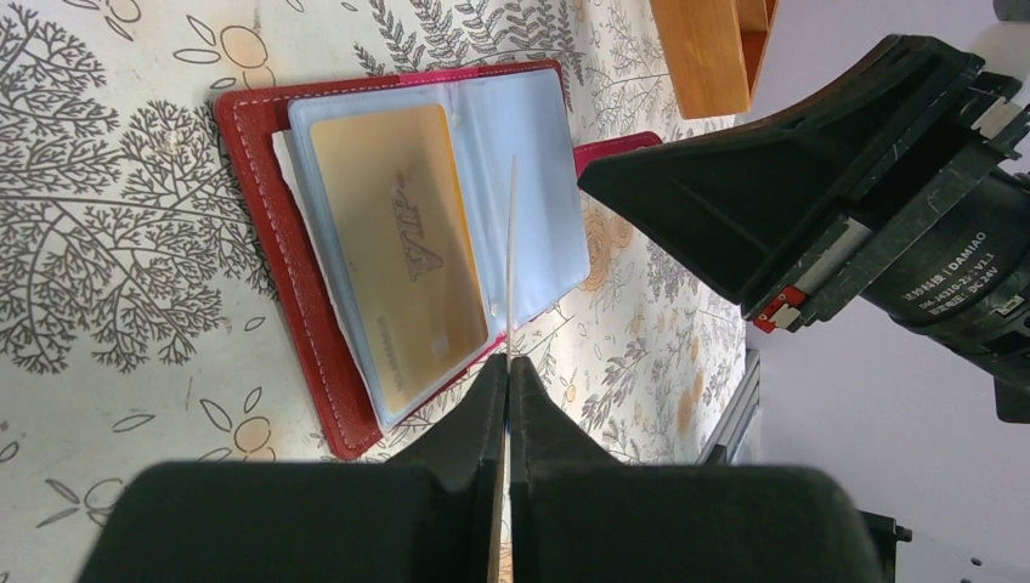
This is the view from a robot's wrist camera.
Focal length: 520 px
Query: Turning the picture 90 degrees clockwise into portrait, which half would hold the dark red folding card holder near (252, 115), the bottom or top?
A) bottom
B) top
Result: B) top
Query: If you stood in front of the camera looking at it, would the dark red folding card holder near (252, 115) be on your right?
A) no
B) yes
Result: B) yes
